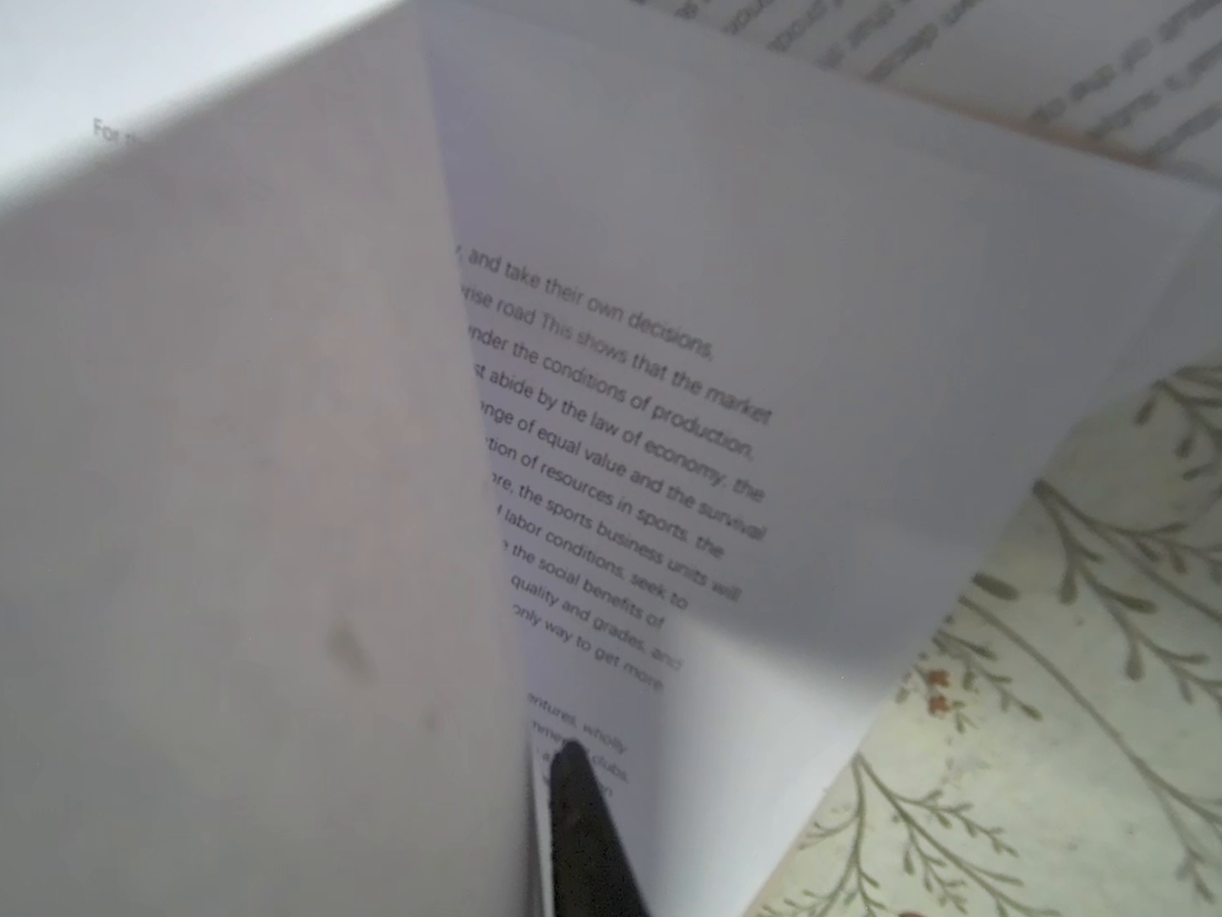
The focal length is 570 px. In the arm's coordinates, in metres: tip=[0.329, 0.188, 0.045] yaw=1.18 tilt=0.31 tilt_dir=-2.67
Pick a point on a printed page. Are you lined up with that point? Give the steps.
Printed page: pixel (1206, 66)
Going straight down, the gripper lands at: (572, 650)
Gap right in the image ≈ 0.088 m
Gap up in the image ≈ 0.100 m
Image right, in the arm's axes = (cos(yaw), sin(yaw)) = (cos(1.18), sin(1.18)) = (0.381, 0.925)
Image up, in the arm's axes = (-sin(yaw), cos(yaw)) = (-0.925, 0.381)
Move = gap right · image right + gap up · image up = 0.088 · (0.381, 0.925) + 0.100 · (-0.925, 0.381) = (-0.059, 0.119) m
Goal = tip + move = (0.329, 0.188) + (-0.059, 0.119) = (0.270, 0.307) m
Length of the move = √((-0.059)² + 0.119²) = 0.133 m
Lined up (within 0.02 m)? 0.133 ≥ 0.02, so no
